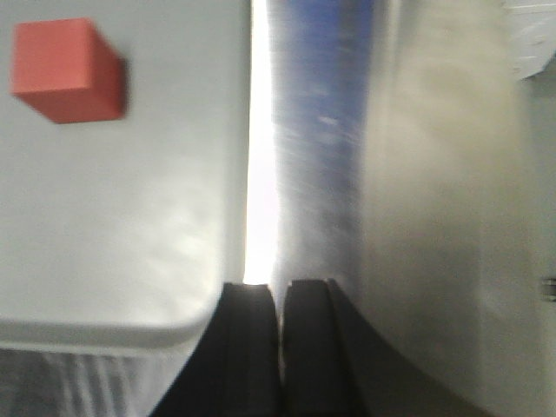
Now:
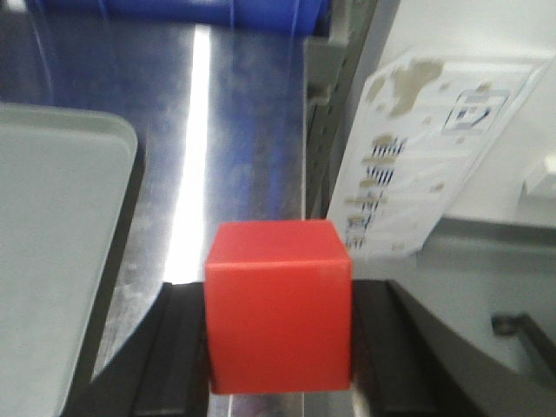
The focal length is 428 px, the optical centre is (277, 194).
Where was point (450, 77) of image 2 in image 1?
out of view
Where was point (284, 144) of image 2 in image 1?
out of view
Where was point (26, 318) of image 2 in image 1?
[169, 156]
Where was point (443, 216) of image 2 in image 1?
out of view
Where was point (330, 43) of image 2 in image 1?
out of view
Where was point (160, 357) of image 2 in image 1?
on the gripper
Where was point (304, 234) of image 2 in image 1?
moved
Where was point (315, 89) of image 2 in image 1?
out of view
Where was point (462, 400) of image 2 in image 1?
on the gripper
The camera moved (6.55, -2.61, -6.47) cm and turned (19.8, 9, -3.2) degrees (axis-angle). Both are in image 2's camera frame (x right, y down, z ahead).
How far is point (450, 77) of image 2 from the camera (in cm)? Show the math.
In image 1: out of view, so can't triangulate
Depth ≈ 76.0 cm
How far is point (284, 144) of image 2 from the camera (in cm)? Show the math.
In image 1: out of view, so can't triangulate
Depth ≈ 37.2 cm
